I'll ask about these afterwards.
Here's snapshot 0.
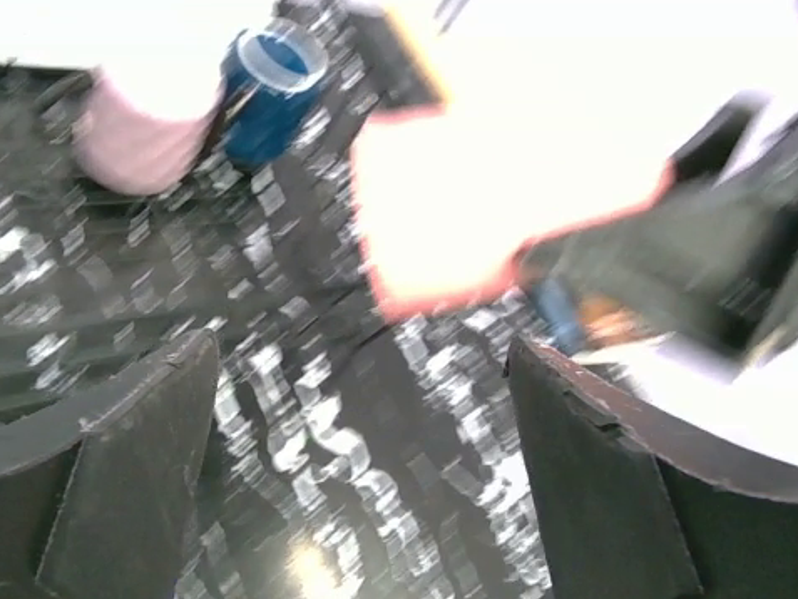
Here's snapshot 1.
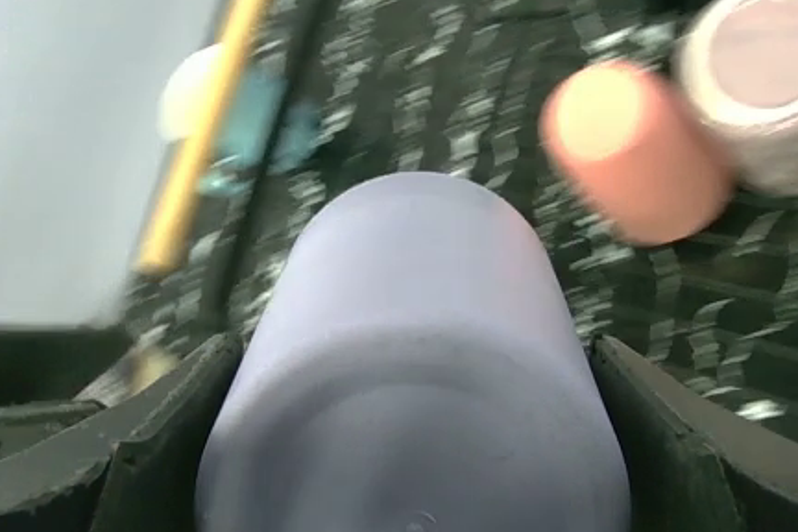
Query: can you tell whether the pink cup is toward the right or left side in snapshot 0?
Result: Left.
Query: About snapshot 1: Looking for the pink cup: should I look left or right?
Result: Right.
